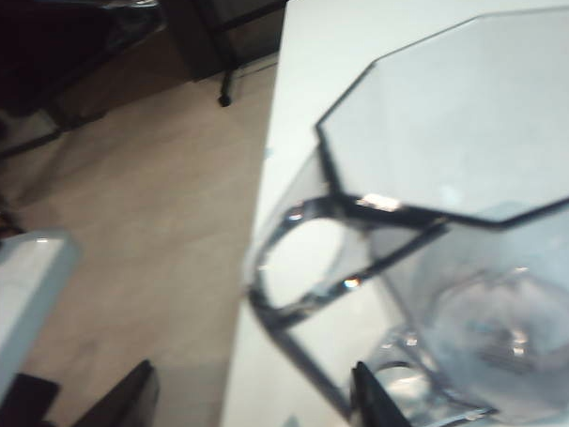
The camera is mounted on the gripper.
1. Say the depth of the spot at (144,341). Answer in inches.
I'd say 50.7 inches.
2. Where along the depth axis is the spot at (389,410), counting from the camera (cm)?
Close to 8.2 centimeters.
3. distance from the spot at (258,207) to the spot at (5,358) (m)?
My estimate is 0.190 meters.
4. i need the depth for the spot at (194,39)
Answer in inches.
I'd estimate 106.4 inches.
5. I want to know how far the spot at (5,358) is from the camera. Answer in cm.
It's roughly 27.9 centimeters from the lens.
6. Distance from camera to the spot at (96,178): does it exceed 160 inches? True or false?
false
